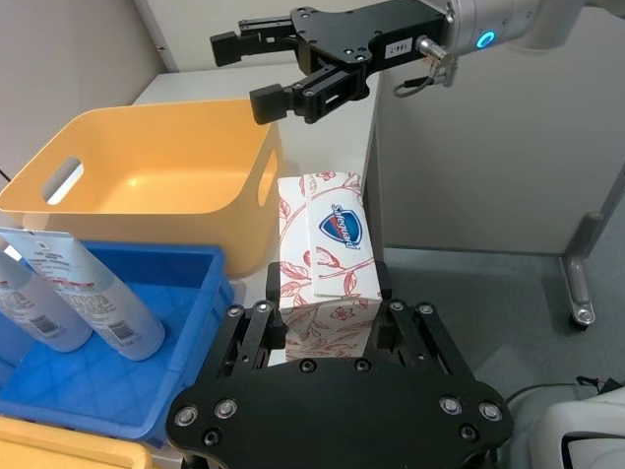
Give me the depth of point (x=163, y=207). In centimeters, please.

50.1 cm

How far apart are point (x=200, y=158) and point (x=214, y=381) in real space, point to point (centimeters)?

43.2 cm

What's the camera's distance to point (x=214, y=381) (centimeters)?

10.9 cm

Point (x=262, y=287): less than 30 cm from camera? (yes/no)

No

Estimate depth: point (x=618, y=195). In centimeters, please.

92.8 cm

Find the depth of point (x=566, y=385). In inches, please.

35.9 in

